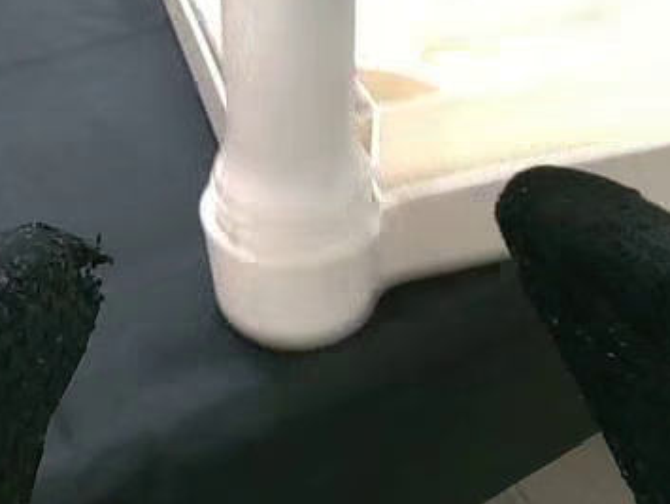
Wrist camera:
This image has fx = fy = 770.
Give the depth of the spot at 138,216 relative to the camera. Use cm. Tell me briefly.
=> The spot at 138,216 appears at a camera distance of 30.1 cm.
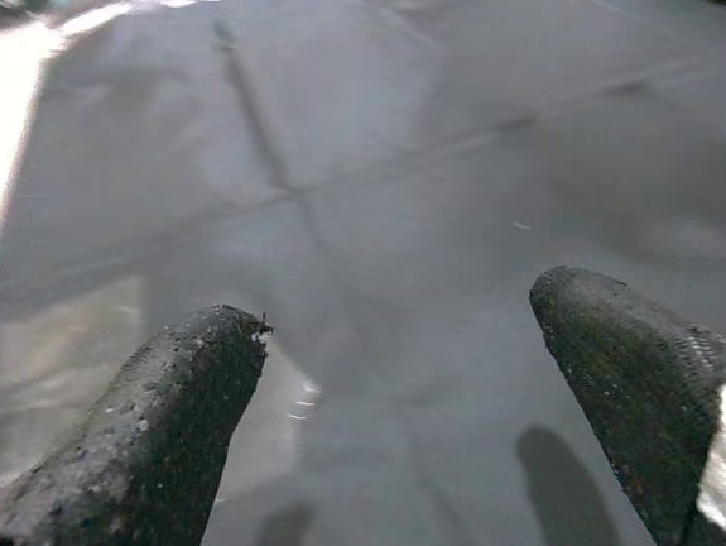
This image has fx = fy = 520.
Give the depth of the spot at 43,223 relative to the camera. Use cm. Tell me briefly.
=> The spot at 43,223 appears at a camera distance of 26.0 cm.
